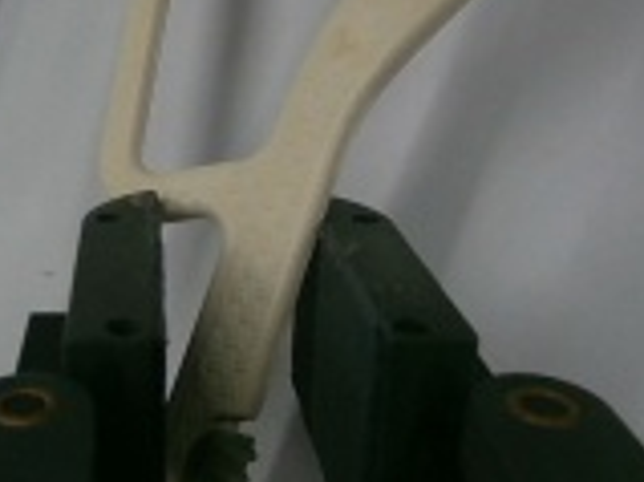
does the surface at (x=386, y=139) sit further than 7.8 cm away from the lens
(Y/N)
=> Y
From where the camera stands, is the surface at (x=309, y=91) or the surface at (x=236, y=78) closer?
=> The surface at (x=309, y=91)
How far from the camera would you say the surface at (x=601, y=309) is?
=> 11.4 cm
